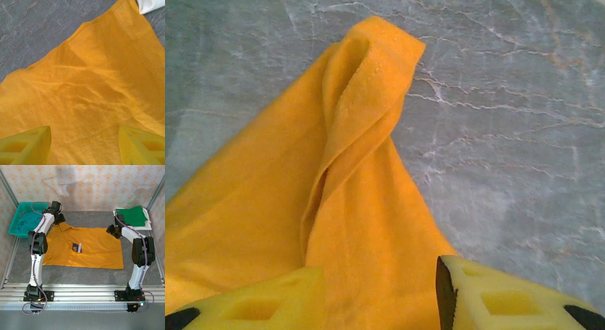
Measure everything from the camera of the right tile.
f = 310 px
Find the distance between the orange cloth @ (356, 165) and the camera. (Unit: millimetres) 145 mm
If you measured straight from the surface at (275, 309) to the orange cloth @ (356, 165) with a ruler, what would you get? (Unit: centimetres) 8.4 cm
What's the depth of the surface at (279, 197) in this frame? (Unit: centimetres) 14.6 cm
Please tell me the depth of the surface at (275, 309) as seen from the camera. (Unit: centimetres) 6.8 cm
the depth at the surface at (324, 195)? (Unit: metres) 0.144 m
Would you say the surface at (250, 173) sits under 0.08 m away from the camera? No
